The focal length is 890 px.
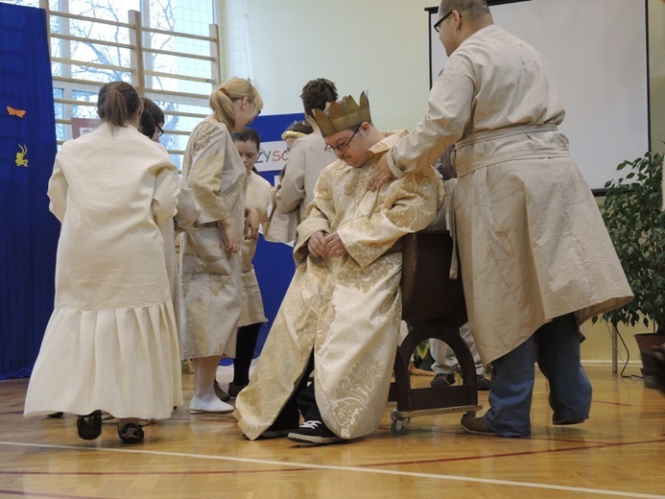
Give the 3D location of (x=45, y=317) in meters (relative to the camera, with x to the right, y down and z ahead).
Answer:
(-1.95, 0.46, 6.05)

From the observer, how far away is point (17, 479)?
2406mm

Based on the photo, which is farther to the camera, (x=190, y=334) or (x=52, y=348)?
(x=190, y=334)

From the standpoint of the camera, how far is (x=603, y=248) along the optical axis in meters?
2.83

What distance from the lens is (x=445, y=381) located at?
442cm

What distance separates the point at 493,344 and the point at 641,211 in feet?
8.24

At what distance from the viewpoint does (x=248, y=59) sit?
25.5ft

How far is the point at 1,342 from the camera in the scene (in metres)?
5.88

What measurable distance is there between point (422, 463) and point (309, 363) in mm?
736

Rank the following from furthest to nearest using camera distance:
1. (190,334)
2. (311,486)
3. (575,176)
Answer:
(190,334) > (575,176) > (311,486)

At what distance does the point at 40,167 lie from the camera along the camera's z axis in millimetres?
6109

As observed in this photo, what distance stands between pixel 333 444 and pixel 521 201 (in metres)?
0.99

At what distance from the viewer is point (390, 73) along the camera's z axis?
6910 mm

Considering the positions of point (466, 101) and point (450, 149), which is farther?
point (450, 149)

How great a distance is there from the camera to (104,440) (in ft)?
10.4

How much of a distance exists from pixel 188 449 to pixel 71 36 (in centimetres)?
470

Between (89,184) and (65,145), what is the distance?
20cm

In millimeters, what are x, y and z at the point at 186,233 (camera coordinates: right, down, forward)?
(-637, -69, 3881)

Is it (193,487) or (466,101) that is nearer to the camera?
(193,487)

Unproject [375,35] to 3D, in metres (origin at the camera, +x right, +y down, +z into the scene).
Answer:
(0.34, -1.68, 7.01)

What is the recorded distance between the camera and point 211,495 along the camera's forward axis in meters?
2.11

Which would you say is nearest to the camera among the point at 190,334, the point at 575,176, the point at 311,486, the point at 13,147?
the point at 311,486

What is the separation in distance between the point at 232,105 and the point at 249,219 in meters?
0.61
